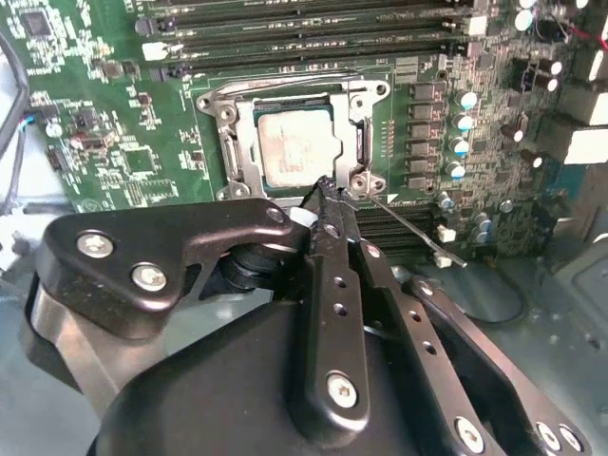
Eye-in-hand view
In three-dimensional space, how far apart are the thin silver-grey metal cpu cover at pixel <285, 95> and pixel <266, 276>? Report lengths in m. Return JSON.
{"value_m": 0.121}
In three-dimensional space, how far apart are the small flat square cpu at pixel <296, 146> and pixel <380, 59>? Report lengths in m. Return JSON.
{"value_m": 0.061}
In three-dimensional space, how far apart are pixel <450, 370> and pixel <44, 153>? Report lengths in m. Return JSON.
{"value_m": 0.254}
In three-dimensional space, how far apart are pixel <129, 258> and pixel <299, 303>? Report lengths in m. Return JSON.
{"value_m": 0.038}
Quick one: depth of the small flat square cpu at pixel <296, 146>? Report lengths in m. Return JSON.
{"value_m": 0.207}
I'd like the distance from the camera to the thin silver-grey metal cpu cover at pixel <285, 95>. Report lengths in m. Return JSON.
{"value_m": 0.197}
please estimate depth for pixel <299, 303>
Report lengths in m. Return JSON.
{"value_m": 0.087}
